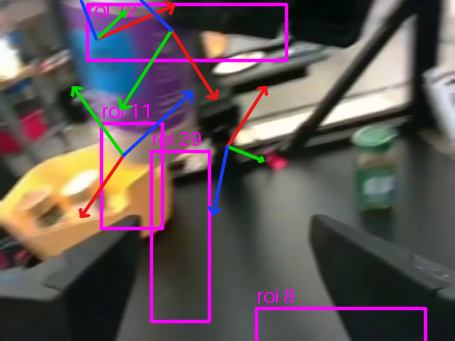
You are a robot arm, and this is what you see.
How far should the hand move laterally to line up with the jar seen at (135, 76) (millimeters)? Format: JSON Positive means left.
{"left_mm": 34}
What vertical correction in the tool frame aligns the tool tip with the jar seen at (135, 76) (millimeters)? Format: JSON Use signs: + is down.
{"down_mm": -50}
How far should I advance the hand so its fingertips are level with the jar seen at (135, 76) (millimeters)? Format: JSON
{"result_mm": 25}
